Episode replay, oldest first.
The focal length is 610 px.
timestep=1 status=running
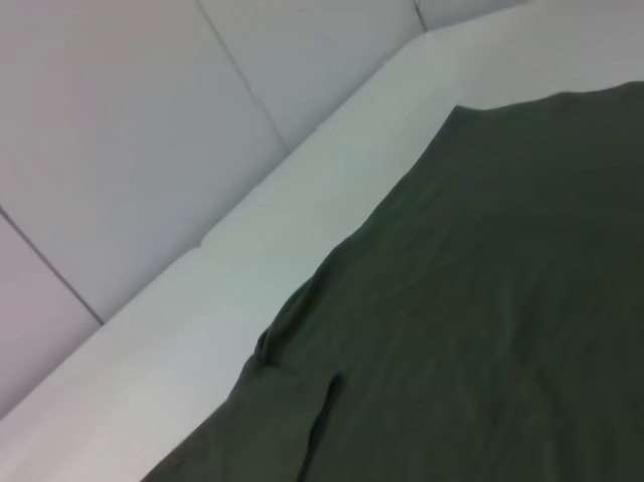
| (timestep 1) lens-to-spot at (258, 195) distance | 88.7 cm |
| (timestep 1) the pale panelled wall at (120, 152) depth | 80.9 cm |
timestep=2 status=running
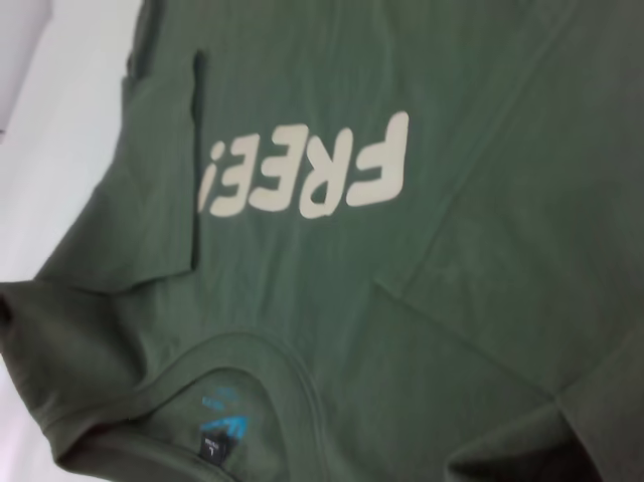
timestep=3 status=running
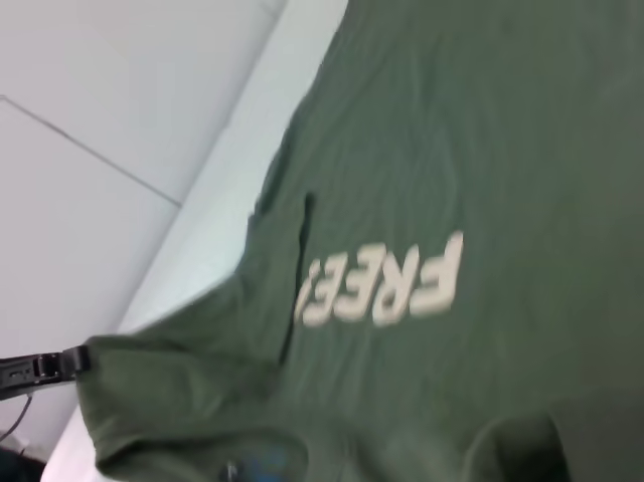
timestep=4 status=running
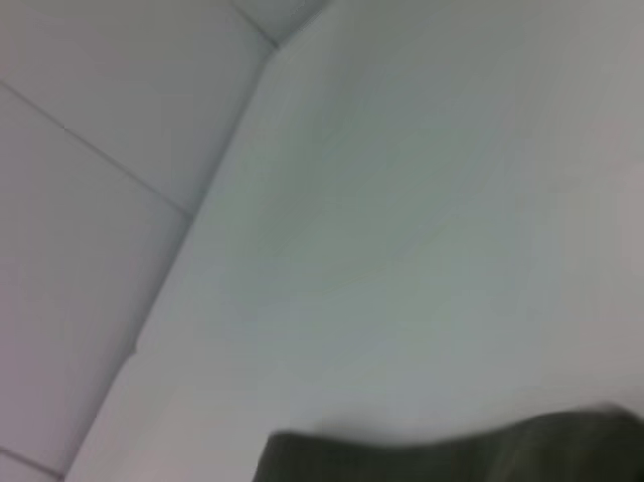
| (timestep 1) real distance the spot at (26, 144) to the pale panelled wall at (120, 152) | 11.3 cm |
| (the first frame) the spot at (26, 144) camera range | 73.8 cm |
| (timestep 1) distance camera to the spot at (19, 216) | 74.3 cm |
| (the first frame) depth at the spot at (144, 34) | 80.6 cm |
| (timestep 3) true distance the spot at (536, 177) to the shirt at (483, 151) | 5.8 cm |
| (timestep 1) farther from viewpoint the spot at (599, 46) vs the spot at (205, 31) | The spot at (205, 31) |
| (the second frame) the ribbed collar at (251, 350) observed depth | 33.4 cm |
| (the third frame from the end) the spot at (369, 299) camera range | 28.7 cm |
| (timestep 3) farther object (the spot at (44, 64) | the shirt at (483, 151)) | The spot at (44, 64) |
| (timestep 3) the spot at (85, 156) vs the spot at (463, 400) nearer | The spot at (463, 400) |
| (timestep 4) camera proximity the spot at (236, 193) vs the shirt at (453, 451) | The shirt at (453, 451) |
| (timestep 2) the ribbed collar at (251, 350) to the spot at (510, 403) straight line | 15.2 cm |
